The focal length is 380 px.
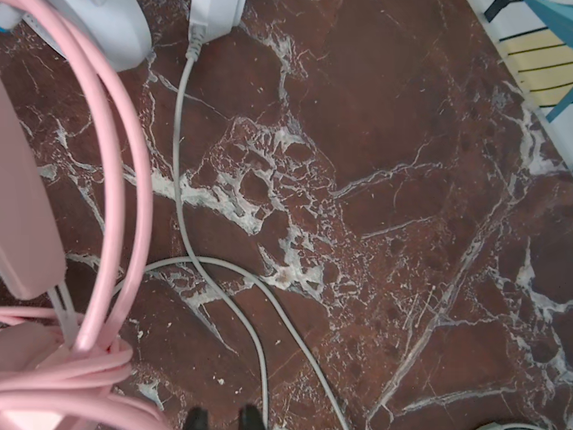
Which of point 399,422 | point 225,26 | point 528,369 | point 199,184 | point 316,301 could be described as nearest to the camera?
point 225,26

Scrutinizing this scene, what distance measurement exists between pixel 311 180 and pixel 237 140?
0.066 metres

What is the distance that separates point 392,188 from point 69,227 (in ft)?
0.839

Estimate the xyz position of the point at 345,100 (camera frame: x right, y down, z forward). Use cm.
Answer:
(4.6, -8.7, 32.1)

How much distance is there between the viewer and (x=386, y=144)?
1.099 ft

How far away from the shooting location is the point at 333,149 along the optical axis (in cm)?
31.7

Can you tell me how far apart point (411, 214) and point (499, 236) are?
9.1cm

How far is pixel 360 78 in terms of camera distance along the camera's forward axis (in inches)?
12.82

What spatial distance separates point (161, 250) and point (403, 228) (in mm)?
201

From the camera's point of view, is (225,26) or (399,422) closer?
(225,26)

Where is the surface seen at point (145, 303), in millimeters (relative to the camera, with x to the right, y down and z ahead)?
(-102, 60, 263)

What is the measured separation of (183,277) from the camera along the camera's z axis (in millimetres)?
273

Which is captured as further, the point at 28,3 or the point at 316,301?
the point at 316,301

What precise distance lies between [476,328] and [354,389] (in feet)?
0.404

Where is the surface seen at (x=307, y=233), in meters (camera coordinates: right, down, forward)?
(0.014, 0.013, 0.309)

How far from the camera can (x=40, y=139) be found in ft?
0.775

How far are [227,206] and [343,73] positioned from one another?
0.459ft

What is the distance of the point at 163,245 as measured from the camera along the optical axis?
0.879 feet

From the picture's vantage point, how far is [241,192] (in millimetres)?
289

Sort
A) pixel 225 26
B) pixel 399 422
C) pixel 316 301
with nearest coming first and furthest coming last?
pixel 225 26 → pixel 316 301 → pixel 399 422

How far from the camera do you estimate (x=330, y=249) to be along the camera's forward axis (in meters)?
0.317

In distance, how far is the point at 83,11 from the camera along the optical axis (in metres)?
0.172

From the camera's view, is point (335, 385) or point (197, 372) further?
point (335, 385)
